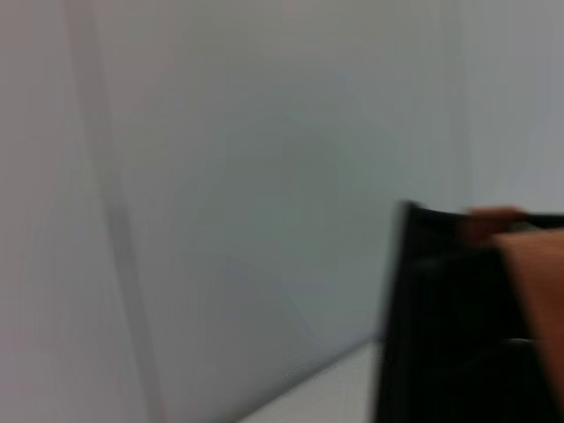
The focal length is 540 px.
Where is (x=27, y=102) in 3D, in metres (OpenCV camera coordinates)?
(-0.202, -0.091, 0.441)

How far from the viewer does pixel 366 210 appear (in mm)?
687

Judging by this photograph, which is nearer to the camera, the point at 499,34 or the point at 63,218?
the point at 63,218

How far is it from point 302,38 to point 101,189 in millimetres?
277

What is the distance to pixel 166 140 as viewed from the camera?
51.5 centimetres

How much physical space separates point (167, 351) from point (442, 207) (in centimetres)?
44.4

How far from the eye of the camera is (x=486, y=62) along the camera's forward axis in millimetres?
753

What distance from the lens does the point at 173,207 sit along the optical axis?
0.53 m

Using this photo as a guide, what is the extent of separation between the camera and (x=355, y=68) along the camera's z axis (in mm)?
638

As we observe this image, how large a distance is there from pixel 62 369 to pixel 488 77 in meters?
0.65

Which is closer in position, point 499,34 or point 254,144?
point 254,144

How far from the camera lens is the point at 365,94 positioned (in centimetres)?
65.2

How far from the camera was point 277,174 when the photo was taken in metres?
0.60

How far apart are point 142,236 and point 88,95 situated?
0.449 feet

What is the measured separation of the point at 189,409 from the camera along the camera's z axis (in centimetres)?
57.4

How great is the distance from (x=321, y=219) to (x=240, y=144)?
14.9 cm

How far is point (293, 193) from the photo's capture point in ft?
2.03

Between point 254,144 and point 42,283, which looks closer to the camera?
point 42,283

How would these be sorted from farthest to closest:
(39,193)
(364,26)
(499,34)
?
(499,34)
(364,26)
(39,193)

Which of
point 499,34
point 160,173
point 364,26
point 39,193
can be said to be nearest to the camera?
point 39,193

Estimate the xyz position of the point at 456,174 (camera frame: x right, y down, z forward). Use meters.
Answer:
(0.255, -0.057, 0.765)

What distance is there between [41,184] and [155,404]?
0.25 m

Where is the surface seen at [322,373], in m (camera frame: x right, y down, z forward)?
(0.058, 0.202, 0.683)
